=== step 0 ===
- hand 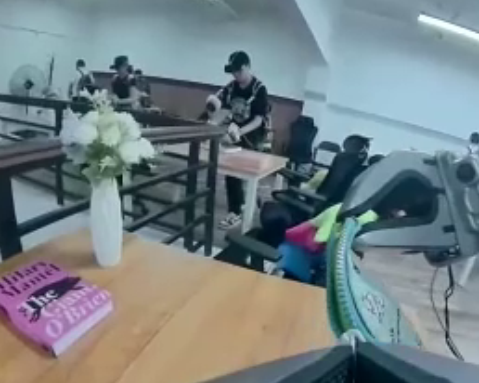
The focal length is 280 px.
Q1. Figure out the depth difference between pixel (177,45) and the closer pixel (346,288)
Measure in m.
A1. 5.32

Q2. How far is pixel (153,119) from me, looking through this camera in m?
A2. 1.96

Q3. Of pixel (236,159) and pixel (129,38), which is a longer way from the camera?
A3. pixel (129,38)

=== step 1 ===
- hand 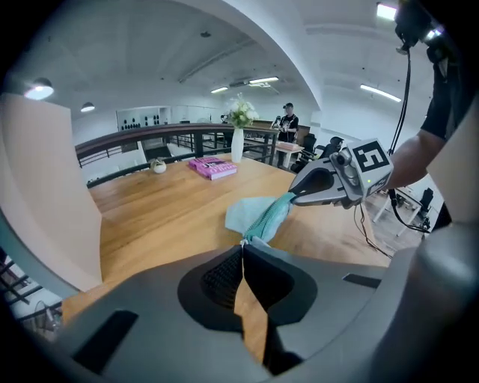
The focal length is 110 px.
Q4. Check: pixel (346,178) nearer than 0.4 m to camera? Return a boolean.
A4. True

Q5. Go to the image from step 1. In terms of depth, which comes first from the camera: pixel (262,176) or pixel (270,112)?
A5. pixel (262,176)

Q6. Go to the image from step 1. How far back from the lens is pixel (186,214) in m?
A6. 0.29

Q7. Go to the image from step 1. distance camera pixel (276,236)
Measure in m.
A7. 0.25

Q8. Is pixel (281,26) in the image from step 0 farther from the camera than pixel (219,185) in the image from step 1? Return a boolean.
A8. True

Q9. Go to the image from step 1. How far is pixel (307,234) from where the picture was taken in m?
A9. 0.26

